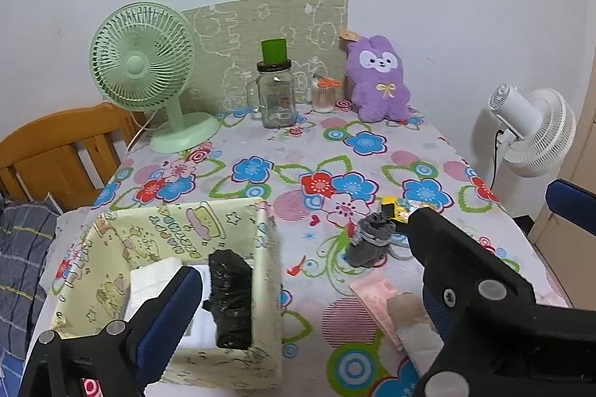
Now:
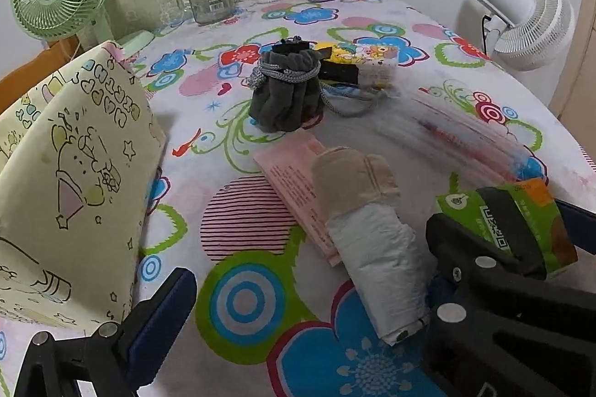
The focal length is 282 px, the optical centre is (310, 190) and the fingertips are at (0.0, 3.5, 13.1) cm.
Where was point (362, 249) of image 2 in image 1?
[415, 343]
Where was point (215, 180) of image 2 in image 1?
[325, 298]
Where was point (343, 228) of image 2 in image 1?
[406, 334]
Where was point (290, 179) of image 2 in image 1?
[375, 304]
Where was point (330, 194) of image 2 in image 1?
[401, 317]
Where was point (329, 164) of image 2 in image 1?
[399, 302]
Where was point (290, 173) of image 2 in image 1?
[375, 301]
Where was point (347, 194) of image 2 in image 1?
[408, 317]
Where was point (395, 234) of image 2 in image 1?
[431, 337]
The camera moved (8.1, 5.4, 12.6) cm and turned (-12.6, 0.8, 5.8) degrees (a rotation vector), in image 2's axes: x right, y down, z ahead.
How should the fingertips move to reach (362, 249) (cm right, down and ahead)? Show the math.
In image 1: (415, 343)
Lens distortion: too large to triangulate
Estimated depth ~ 11.3 cm
Right of the camera = (x - centre x) * depth / focal length = (362 - 310) * 11.3 / 282 = 2.1 cm
Down from the camera = (y - centre y) * depth / focal length = (249 - 190) * 11.3 / 282 = 2.4 cm
Offset = (right, down, depth) - fingertips = (2.1, 2.4, 11.3) - (0.0, 3.5, 13.1) = (2.1, -1.1, -1.8) cm
Would the fingertips close on that exact spot? maybe
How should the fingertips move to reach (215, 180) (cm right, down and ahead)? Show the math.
In image 1: (325, 298)
Lens distortion: small
With the camera's turn undone = (325, 298) rotated by (12.6, -0.8, -5.8) degrees = (328, 230)
Shift in x = 328 - 215 = 113 px
Pixels from centre = 328 - 310 = 18 px
Depth = (focal length * move right - pixels from centre * move ahead) / shift = (282 * 8.1 - 18 * 12.6) / 113 = (2284.2 - 226.8) / 113 = 2057.4 / 113 = 18.2 cm
Right of the camera ~ -6.4 cm
Down from the camera ~ -0.7 cm
Offset = (right, down, depth) - fingertips = (-6.4, -0.7, 18.2) - (0.0, 3.5, 13.1) = (-6.4, -4.2, 5.1) cm
Would the fingertips close on that exact spot? no
